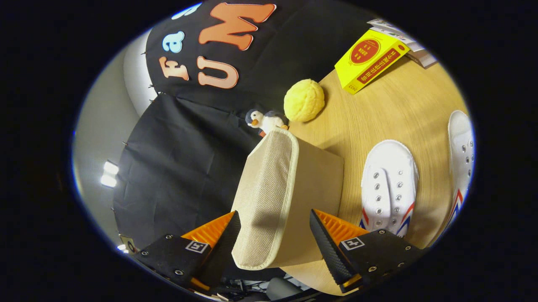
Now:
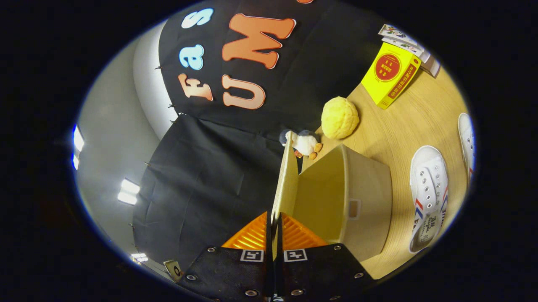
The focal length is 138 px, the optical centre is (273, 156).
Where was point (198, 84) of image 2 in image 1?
[176, 65]
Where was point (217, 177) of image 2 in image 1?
[188, 155]
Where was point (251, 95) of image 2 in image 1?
[225, 75]
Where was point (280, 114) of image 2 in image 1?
[253, 94]
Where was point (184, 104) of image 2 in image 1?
[164, 84]
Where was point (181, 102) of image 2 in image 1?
[161, 83]
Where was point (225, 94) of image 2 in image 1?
[200, 74]
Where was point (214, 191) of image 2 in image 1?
[184, 169]
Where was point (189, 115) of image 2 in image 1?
[167, 94]
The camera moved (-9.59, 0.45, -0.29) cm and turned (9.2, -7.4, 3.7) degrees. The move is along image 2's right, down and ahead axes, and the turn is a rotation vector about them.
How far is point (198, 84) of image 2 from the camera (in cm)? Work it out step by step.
Match in image 1: (176, 65)
Lens distortion: too large to triangulate
Depth by eye ≈ 71.7 cm
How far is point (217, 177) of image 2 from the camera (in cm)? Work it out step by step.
Match in image 1: (188, 155)
Lens distortion: too large to triangulate
Depth by eye ≈ 97.7 cm
